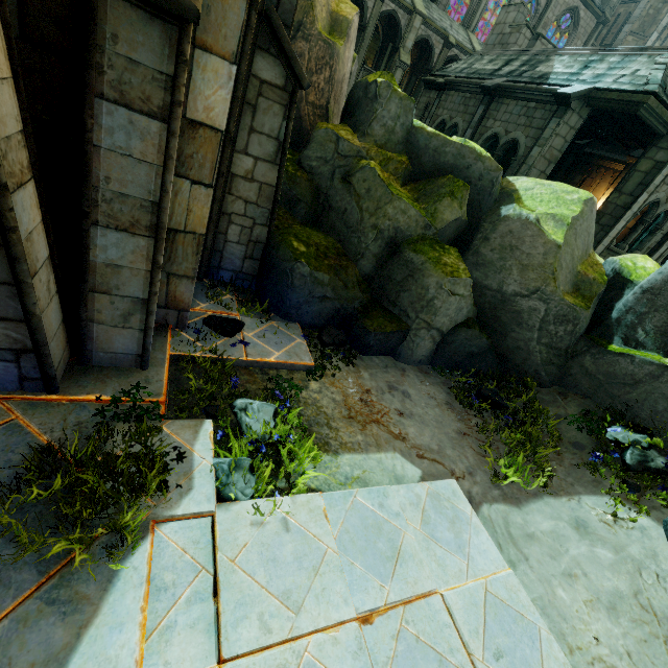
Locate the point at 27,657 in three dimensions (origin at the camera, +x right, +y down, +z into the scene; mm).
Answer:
(-1895, 1999, 2066)

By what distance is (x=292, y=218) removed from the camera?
24.6 feet

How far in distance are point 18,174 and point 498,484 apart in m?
6.61

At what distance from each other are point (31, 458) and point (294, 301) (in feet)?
14.0

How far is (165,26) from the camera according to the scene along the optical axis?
8.81ft

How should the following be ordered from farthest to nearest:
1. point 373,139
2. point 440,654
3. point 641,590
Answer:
point 373,139 → point 641,590 → point 440,654

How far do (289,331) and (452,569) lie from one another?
420 centimetres

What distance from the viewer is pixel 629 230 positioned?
1891 cm

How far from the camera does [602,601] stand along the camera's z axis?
4.08m

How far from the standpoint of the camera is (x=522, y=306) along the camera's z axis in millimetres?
6523

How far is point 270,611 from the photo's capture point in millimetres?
2703

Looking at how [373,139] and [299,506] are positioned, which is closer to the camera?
[299,506]

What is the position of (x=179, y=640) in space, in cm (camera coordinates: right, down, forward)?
(-112, 221, 241)

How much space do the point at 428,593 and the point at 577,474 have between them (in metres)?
3.63

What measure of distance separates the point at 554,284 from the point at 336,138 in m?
5.31

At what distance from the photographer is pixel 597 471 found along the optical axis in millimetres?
5340

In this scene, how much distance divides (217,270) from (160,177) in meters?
3.38

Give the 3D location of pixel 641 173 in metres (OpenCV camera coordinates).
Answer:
(9.80, -5.11, 10.65)

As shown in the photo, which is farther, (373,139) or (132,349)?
(373,139)

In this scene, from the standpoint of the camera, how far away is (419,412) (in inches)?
234

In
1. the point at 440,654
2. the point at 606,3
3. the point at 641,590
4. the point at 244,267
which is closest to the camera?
the point at 440,654

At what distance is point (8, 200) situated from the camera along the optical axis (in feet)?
7.91

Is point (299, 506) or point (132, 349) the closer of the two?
point (299, 506)
